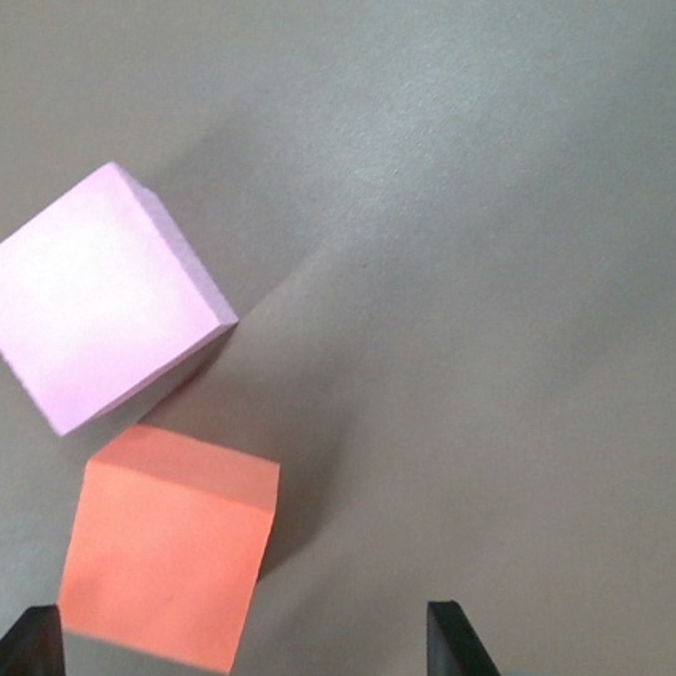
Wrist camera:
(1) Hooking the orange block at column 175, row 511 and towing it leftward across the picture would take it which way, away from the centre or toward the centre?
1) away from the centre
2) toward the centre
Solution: 1
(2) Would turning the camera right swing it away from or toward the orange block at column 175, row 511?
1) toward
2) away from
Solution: 2
